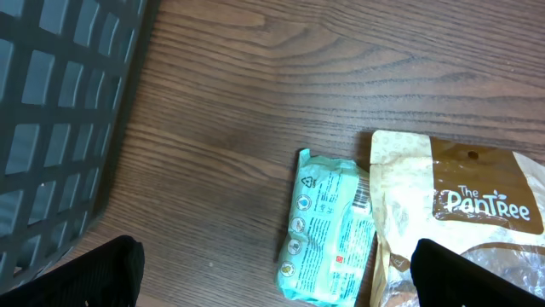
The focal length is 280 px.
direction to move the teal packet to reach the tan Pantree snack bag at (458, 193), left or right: right
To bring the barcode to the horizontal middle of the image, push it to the left.
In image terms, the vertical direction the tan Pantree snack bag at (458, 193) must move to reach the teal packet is down.
